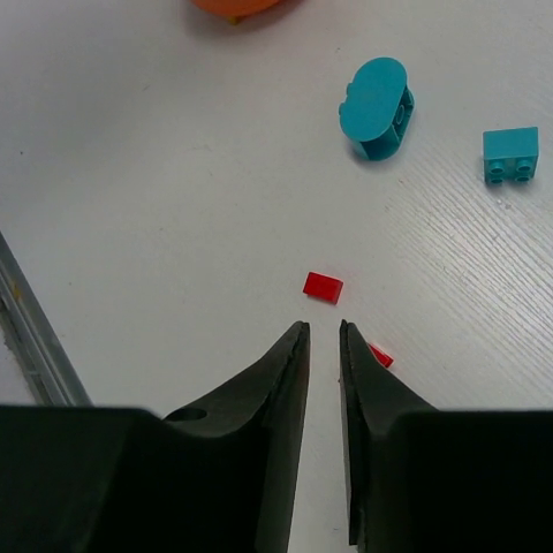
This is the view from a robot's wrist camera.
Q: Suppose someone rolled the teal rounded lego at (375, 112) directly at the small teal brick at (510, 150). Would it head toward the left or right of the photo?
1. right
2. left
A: 1
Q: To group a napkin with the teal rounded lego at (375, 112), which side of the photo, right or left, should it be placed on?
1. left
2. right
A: 2
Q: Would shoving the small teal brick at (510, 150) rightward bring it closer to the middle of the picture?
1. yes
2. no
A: 2
